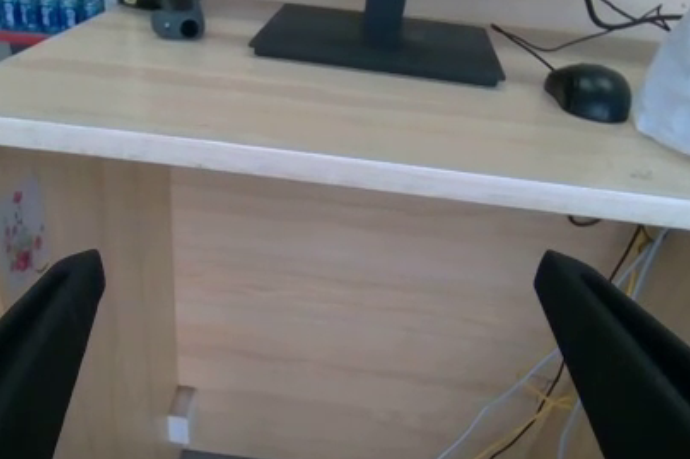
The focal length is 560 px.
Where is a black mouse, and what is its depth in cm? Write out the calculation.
Pixel: (588, 86)
Edge pixels: (545, 83), (630, 100)
Apparent span = sqrt((630 - 545)**2 + (100 - 83)**2) = 87 px
Physical span ~ 6.9 cm
Distance from the camera = focal length * physical span / apparent span = 560 * 6.9 / 87 = 44.4 cm
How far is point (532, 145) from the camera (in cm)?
37.3
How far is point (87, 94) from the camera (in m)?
0.385
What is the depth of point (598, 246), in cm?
85.2
